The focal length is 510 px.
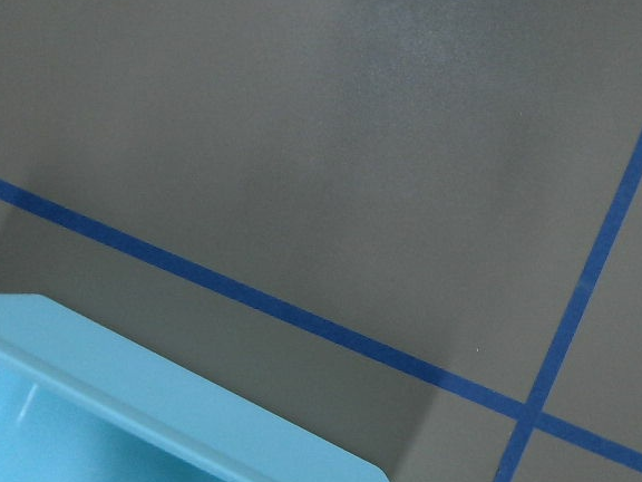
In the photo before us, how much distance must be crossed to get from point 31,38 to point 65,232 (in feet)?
0.349

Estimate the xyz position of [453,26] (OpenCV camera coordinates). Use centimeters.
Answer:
(7.2, -11.7, 28.0)

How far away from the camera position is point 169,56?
10.99 inches

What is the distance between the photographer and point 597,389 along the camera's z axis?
0.282m

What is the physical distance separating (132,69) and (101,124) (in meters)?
0.034

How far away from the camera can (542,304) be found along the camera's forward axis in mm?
281

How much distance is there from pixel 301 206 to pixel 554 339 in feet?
0.515

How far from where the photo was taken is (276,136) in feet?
0.918

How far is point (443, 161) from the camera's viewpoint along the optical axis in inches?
11.04

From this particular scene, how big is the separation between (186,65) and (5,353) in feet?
0.559

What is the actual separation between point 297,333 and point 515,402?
0.413 ft

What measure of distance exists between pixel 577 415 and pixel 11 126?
0.347m

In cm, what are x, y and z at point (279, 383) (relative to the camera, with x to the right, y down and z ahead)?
(-2.3, 7.7, 28.0)

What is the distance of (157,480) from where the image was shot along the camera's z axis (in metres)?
0.277

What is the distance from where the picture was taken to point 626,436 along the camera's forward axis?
0.282 m

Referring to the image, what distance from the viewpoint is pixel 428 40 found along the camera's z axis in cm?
28.0

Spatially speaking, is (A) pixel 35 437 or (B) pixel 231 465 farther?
(A) pixel 35 437

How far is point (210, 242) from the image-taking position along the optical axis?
11.01 inches

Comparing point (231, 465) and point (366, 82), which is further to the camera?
point (366, 82)

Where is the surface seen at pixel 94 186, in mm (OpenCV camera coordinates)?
(-123, -29, 279)

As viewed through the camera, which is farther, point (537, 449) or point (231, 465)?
point (537, 449)
